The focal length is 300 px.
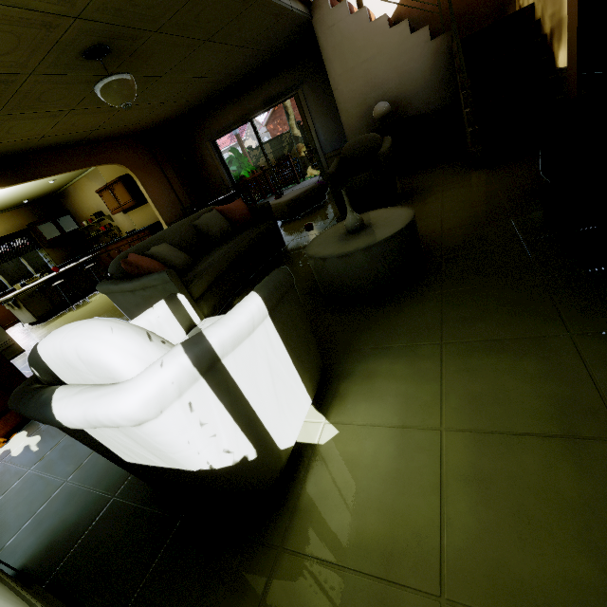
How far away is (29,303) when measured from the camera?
6.51m

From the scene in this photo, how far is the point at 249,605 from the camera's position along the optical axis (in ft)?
3.00

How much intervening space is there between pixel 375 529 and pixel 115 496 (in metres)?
1.30

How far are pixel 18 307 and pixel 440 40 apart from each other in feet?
31.2

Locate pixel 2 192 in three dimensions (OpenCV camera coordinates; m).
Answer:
(-7.00, -2.59, 7.05)

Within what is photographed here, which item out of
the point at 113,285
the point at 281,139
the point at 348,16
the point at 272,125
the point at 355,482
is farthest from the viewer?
the point at 272,125

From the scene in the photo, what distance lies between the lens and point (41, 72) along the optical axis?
3.30 meters

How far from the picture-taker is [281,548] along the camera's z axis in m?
1.01

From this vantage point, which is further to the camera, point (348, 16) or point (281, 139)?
point (281, 139)

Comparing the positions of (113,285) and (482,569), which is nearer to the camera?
(482,569)

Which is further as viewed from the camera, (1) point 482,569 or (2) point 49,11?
(2) point 49,11

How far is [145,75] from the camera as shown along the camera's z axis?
448cm

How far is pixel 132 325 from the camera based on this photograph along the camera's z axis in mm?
909

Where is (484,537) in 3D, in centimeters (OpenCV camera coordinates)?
(50, 65, 84)

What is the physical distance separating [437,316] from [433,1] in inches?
260

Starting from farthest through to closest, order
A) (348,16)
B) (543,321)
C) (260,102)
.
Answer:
(260,102) → (348,16) → (543,321)

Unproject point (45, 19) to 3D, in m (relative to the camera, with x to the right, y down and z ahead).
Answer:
(-2.22, -2.44, 2.61)

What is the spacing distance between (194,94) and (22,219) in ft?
23.6

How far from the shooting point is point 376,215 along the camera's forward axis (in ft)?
8.40

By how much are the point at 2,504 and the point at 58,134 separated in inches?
228

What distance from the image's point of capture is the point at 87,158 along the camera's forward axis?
250 inches

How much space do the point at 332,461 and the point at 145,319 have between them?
3.57 feet

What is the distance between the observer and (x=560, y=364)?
1185 mm
